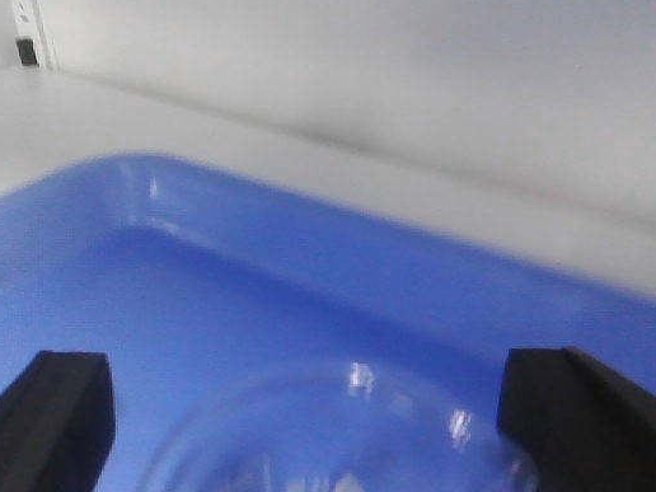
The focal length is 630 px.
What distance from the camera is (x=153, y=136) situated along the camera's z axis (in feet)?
1.40

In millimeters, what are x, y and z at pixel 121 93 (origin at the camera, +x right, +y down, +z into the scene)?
(-166, -123, 499)

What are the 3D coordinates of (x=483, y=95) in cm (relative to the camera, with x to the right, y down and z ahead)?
(8.4, -8.1, 34.1)

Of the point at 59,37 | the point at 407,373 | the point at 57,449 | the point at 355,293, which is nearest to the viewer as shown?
the point at 57,449

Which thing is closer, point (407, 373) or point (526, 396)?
point (526, 396)

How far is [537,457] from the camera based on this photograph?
93mm

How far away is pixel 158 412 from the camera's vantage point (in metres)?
0.22

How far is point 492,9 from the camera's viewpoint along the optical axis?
31.9cm

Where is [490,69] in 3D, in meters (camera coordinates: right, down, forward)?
(0.085, -0.093, 0.333)

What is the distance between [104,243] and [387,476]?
0.17 meters

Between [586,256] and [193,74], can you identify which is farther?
[193,74]

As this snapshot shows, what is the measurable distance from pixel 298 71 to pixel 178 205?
0.14 meters

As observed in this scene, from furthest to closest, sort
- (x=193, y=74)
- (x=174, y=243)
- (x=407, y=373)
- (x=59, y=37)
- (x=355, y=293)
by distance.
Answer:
1. (x=59, y=37)
2. (x=193, y=74)
3. (x=174, y=243)
4. (x=355, y=293)
5. (x=407, y=373)

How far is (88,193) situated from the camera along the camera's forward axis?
29.2 cm

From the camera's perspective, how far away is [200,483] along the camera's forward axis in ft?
0.64

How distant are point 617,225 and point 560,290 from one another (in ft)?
0.39

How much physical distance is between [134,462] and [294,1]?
0.29m

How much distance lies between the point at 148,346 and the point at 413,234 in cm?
11.5

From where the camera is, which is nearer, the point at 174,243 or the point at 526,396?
the point at 526,396

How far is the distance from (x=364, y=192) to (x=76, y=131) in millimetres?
215

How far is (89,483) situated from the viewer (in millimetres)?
99

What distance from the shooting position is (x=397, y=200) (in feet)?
1.17

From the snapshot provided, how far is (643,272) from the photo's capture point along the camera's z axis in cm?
29.9
